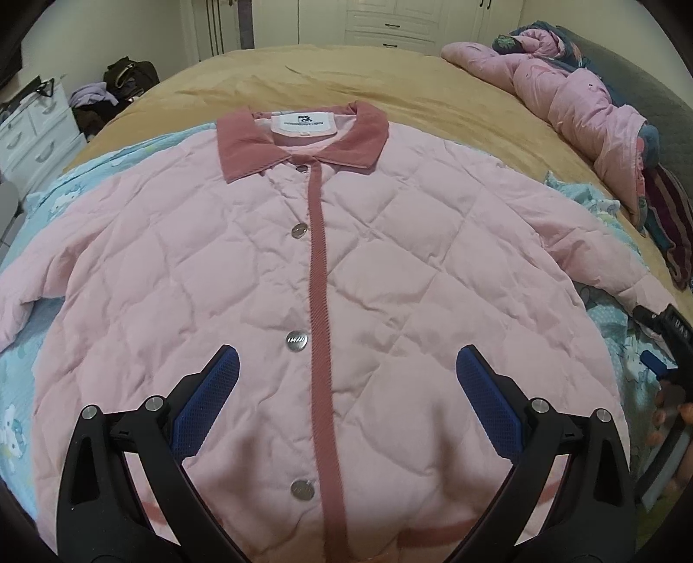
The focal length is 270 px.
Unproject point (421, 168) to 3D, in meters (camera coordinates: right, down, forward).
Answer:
(0.087, -0.125, 0.284)

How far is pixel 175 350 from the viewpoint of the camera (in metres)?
0.157

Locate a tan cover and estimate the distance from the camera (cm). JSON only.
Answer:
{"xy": [346, 82], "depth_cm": 53.3}

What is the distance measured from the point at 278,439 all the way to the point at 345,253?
147 mm

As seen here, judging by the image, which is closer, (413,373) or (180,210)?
(413,373)

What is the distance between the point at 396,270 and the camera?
208mm

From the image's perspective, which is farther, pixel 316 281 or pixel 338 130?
pixel 338 130

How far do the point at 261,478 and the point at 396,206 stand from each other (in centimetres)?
24.8

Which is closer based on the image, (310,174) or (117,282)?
(117,282)

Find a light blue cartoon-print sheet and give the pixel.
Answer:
[26,389]

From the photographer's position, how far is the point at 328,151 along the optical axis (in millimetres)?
290

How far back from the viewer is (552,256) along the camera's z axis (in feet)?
0.722

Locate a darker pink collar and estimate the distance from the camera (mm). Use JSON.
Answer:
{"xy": [355, 150], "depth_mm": 290}

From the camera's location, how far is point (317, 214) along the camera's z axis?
0.788 ft

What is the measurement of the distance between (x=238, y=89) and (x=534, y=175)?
683 mm

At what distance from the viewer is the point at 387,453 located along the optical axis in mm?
128

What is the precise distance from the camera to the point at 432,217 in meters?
0.243

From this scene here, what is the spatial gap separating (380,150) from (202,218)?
8.39 inches

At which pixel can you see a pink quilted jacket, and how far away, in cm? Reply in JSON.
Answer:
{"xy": [243, 269], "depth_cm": 20.3}

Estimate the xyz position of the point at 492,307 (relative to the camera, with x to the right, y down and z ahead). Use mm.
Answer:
(115, 24, 187)

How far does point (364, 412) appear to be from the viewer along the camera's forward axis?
5.62 inches
